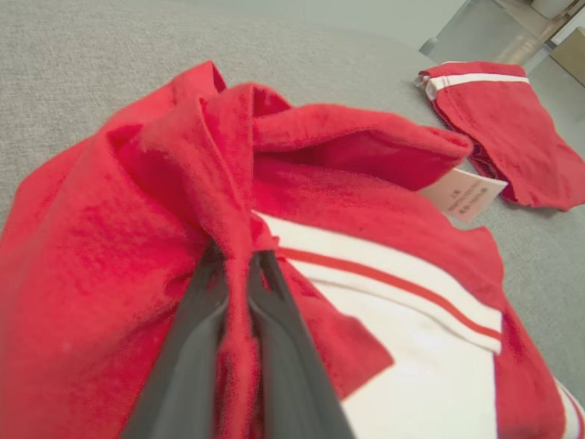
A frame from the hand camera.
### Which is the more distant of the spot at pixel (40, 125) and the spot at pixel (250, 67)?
the spot at pixel (250, 67)

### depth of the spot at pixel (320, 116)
The camera is 4.2 inches from the spot at pixel (320, 116).

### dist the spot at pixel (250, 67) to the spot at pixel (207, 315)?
The distance is about 9.0 inches.

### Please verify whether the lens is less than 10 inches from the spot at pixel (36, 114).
yep

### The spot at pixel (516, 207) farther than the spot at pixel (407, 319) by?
About 8.8 inches.

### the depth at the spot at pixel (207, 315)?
2.9 inches from the camera.

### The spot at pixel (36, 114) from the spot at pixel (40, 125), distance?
Just about 0.3 inches.

